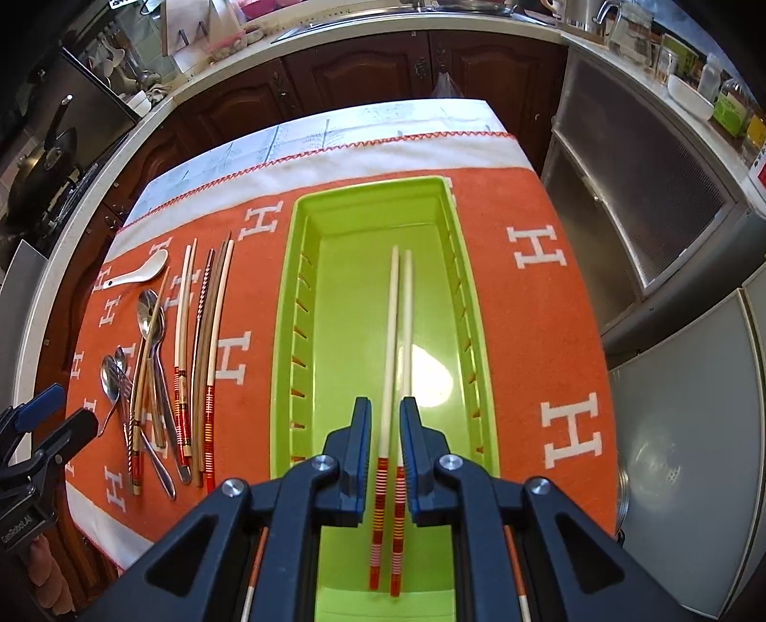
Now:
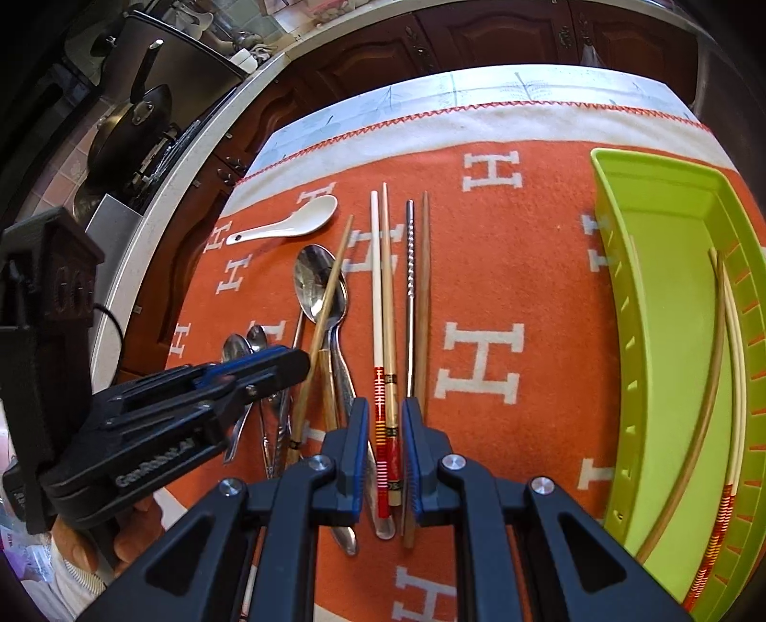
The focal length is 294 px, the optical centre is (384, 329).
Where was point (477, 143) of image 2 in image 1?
[259, 198]
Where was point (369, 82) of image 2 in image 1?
[242, 125]
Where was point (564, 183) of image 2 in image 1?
hidden
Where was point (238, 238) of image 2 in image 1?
[111, 283]
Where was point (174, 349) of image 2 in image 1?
[73, 373]
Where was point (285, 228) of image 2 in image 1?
[139, 275]
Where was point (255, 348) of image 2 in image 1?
[119, 364]
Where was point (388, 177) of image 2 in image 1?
[200, 232]
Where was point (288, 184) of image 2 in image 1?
[147, 237]
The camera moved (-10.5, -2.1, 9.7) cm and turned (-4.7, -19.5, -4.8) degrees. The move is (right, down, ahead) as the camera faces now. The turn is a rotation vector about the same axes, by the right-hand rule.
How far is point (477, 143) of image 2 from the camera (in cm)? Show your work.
Match in image 1: (259, 198)
Lens distortion: too large to triangulate
Depth by eye ≈ 20.6 cm
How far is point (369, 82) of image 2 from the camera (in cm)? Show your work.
Match in image 1: (242, 125)
Lens distortion: too large to triangulate
Depth by eye ≈ 57.4 cm
